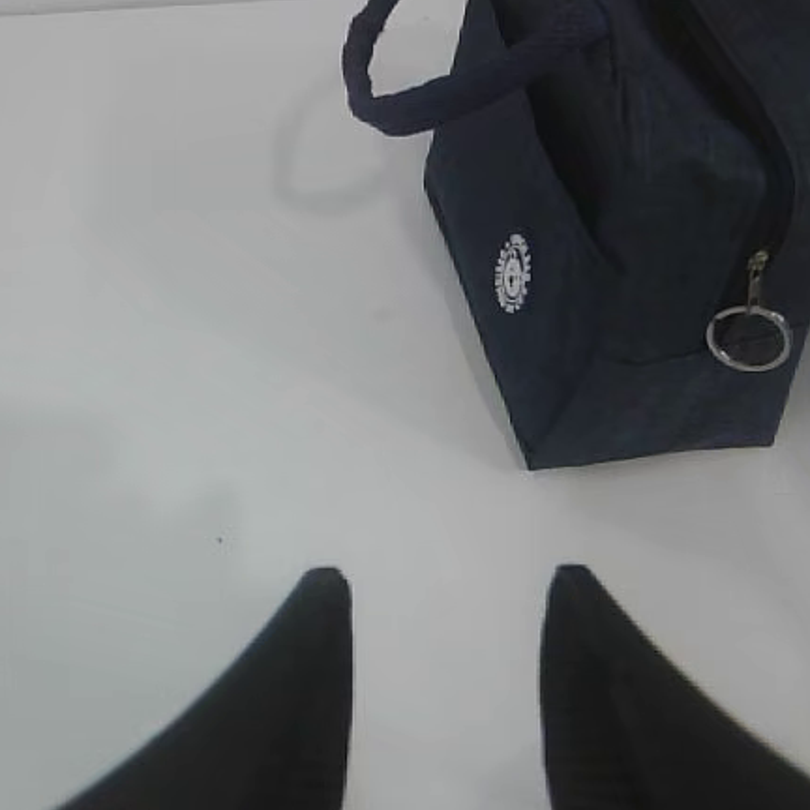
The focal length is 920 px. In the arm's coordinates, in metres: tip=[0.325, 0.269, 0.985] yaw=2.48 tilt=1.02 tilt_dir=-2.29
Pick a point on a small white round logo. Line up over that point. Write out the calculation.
Small white round logo: pixel (512, 274)
Going straight down, the gripper lands: below the image
Offset right in the image ~ 0.046 m
Offset up in the image ~ 0.230 m
Image right, in the arm's axes = (cos(yaw), sin(yaw)) = (cos(2.48), sin(2.48)) = (-0.789, 0.614)
Image up, in the arm's axes = (-sin(yaw), cos(yaw)) = (-0.614, -0.789)
Move = offset right * image right + offset up * image up = 0.046 * (-0.789, 0.614) + 0.230 * (-0.614, -0.789) = (-0.178, -0.153) m
Target = tip + move = (0.325, 0.269) + (-0.178, -0.153) = (0.147, 0.116) m
Length of the move = sqrt((-0.178)**2 + (-0.153)**2) = 0.235 m
Lined up before moving (within 0.02 m)? 0.235 >= 0.02, so no
